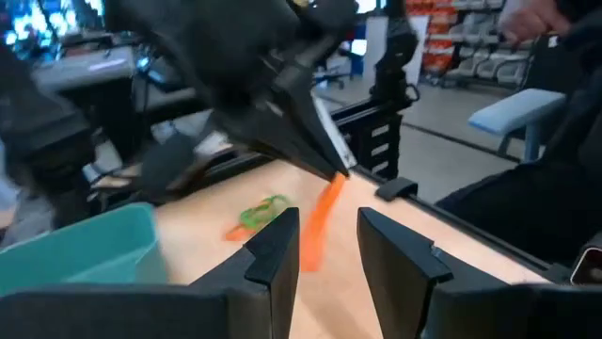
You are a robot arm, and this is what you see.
- The distance from the gripper fingertips to the teal basket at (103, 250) is what?
- 33.1 cm
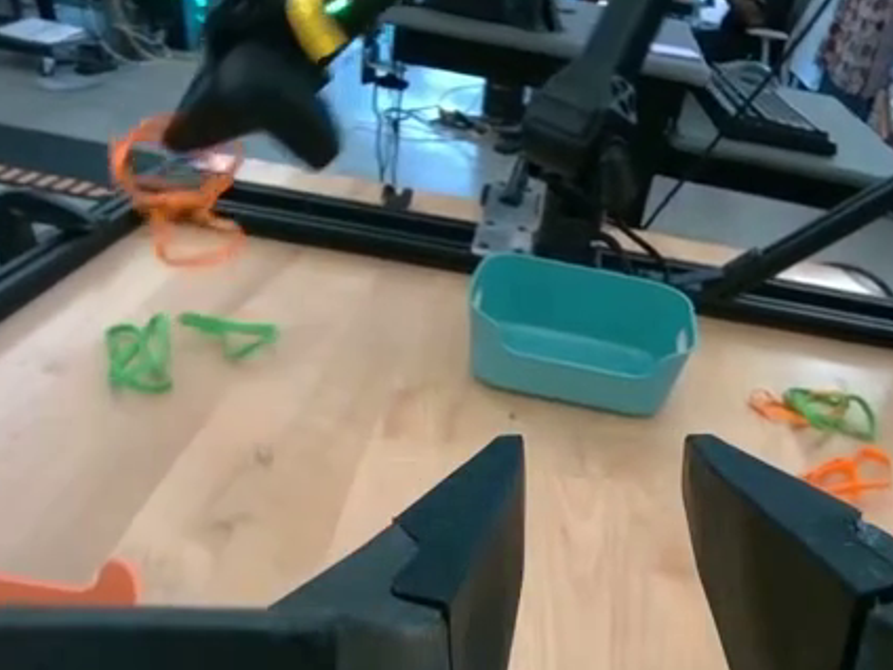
- The distance from the gripper fingertips to the teal basket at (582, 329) is what?
- 41.8 cm
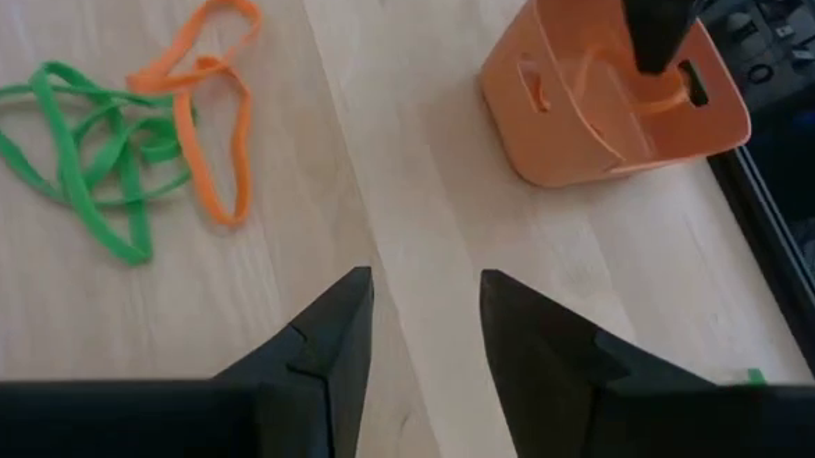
- The distance from the gripper fingertips to the orange basket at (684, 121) is what?
- 27.1 cm
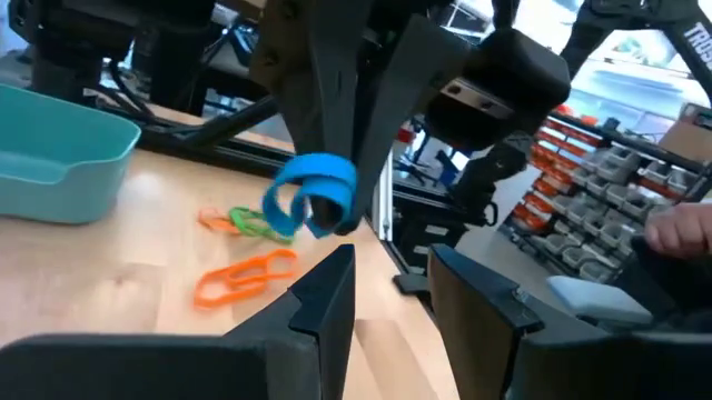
- The distance from the gripper fingertips to the teal basket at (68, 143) is what?
- 33.2 cm
